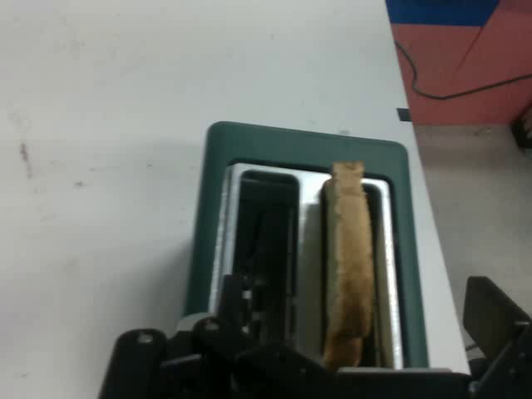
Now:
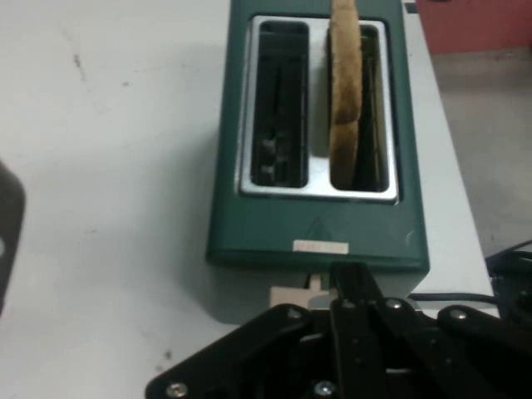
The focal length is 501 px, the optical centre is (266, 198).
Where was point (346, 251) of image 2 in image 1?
out of view
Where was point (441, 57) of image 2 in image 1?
[423, 129]
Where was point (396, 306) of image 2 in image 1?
out of view
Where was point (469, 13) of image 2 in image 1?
[451, 89]
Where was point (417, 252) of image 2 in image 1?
out of view
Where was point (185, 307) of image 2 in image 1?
out of view
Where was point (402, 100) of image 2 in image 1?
[411, 290]
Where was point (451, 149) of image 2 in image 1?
[447, 286]
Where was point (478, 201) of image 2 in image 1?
[453, 284]
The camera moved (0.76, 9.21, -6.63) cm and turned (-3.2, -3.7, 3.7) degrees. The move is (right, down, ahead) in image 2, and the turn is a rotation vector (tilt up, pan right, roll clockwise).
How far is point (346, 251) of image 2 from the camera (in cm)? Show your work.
Match in image 1: out of view, so can't triangulate
Depth ~ 28.2 cm
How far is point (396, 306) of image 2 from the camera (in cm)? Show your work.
Match in image 1: out of view, so can't triangulate
Depth ~ 14.0 cm
